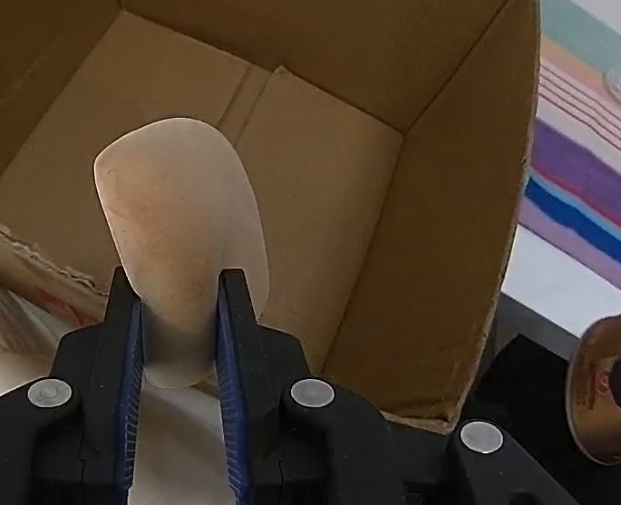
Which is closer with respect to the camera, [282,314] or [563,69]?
[282,314]

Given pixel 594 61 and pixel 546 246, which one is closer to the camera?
pixel 546 246

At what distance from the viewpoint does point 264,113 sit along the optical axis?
44.9 centimetres

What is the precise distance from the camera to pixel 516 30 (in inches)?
11.65

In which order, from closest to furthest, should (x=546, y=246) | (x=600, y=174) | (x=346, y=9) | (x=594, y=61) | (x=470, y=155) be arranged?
1. (x=470, y=155)
2. (x=346, y=9)
3. (x=546, y=246)
4. (x=600, y=174)
5. (x=594, y=61)

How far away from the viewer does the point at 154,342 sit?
0.115 m

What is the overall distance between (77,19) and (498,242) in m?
0.356

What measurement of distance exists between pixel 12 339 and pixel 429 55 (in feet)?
1.110

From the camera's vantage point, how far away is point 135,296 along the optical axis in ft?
0.356

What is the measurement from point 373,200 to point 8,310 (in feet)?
0.948

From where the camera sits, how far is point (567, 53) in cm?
51.6

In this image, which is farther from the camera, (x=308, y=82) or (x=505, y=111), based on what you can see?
(x=308, y=82)

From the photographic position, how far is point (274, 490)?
72mm

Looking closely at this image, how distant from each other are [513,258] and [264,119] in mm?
234

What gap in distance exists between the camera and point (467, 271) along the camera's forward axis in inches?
9.79

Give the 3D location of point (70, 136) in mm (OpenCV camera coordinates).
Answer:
(-189, -89, 404)

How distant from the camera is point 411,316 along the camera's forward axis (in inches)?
11.46

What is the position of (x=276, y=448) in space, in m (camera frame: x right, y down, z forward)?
(-0.004, 0.028, 0.077)

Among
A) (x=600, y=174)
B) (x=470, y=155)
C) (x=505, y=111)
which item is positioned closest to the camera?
(x=505, y=111)

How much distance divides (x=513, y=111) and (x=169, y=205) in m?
0.214

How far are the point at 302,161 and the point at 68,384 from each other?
0.382m

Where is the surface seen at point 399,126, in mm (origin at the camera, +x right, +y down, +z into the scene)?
(79, -105, 473)

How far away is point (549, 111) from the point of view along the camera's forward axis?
0.485 metres
